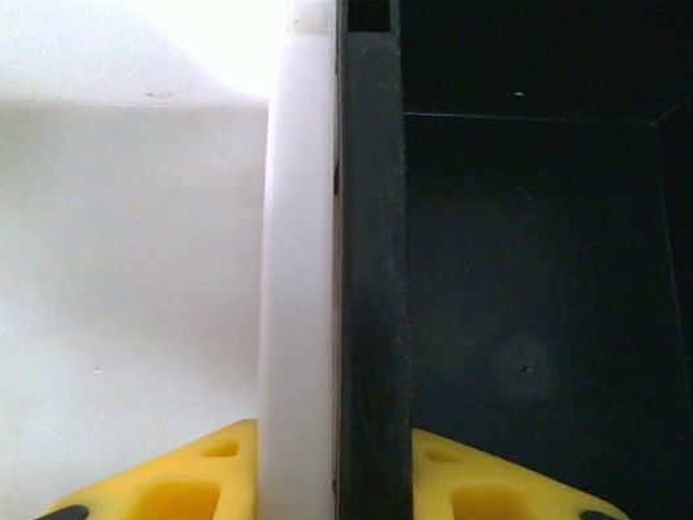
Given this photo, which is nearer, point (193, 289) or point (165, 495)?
point (165, 495)

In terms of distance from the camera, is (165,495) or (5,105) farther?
(5,105)

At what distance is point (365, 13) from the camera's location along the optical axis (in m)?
0.081

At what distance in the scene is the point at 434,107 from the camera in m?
0.167

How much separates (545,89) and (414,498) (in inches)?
5.34

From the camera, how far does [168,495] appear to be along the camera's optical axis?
7.0 centimetres

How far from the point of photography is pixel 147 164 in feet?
0.511

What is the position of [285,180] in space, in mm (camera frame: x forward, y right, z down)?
(78, -9, -12)

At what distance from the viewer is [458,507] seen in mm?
71

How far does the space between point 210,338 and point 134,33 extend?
101 mm

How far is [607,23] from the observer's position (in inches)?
5.47

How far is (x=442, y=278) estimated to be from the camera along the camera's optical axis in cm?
15.7

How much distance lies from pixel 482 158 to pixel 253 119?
0.239 feet

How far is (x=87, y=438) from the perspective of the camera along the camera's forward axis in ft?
0.455

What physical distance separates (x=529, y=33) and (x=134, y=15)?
12.2 centimetres

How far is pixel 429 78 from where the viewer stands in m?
0.156

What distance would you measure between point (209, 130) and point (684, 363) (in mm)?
160

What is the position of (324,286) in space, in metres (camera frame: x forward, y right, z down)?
(0.075, -0.003, 0.004)

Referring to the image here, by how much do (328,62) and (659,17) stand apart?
0.104 m

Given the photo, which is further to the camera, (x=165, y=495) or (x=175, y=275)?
(x=175, y=275)

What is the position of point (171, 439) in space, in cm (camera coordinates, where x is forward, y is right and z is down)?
(14.1, -4.8, 5.0)
